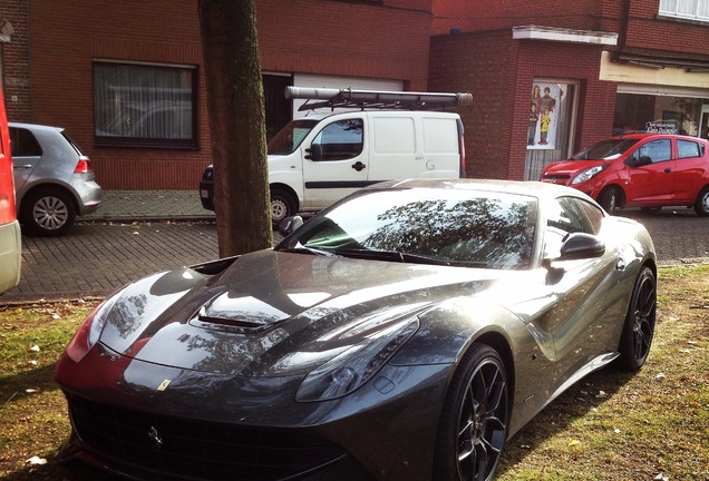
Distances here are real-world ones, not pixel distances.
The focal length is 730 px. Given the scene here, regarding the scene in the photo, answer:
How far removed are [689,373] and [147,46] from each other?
48.0 ft

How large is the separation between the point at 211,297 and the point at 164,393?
2.68 ft

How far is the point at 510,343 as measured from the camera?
351cm

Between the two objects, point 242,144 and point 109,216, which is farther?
point 109,216

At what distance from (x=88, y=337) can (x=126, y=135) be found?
578 inches

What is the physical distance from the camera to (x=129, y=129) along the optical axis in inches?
677

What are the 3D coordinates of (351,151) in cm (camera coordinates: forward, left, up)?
(1308, 5, 159)

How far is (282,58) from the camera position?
18.2 m

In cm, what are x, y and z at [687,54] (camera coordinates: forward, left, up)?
(2308, -1052, 590)

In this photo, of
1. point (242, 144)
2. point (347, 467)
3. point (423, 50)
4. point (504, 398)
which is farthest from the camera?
point (423, 50)

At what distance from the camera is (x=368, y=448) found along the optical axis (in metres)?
2.75

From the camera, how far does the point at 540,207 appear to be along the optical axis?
444cm

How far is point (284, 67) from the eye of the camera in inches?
721

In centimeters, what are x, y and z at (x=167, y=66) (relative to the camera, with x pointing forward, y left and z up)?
(1738, 445, 415)

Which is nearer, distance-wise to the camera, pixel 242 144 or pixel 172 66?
pixel 242 144

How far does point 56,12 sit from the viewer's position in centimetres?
1583

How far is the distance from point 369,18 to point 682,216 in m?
9.24

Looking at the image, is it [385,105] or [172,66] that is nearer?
[385,105]

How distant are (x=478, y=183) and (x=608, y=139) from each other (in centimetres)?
1291

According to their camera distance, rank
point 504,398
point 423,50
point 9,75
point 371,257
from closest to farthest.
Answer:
point 504,398 → point 371,257 → point 9,75 → point 423,50

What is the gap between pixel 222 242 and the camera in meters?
5.71

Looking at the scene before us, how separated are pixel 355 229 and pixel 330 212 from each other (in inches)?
15.1

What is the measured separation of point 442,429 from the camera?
2.99m
